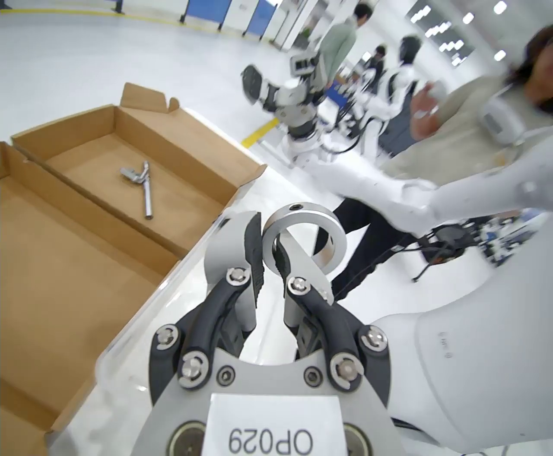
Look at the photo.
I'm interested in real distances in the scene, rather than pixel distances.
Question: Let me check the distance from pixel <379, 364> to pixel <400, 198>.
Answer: approximately 21.0 inches

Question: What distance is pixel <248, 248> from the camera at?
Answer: approximately 4.3 inches

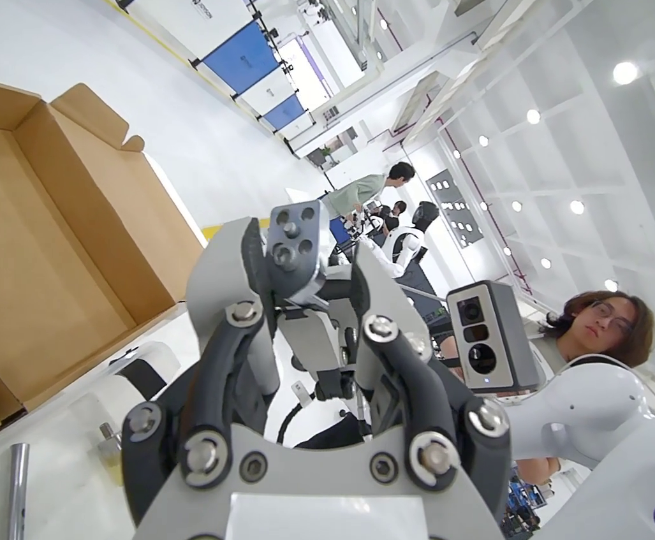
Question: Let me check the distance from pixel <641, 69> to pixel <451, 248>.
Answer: approximately 170.2 inches

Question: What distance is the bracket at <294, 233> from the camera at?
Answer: approximately 5.1 inches

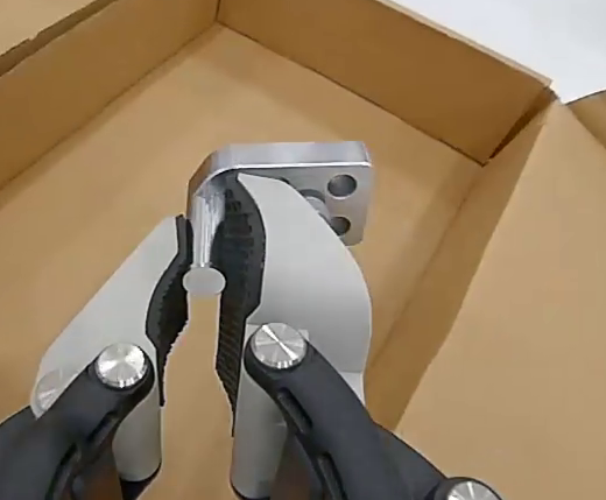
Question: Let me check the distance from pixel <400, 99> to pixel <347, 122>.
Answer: approximately 1.4 inches

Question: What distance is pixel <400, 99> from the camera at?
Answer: approximately 14.0 inches

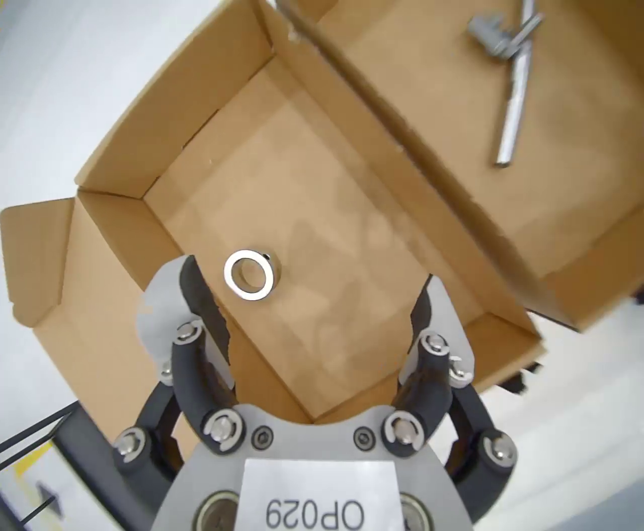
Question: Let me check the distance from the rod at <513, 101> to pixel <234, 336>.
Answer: approximately 12.2 inches

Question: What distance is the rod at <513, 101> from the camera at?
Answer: approximately 6.7 inches

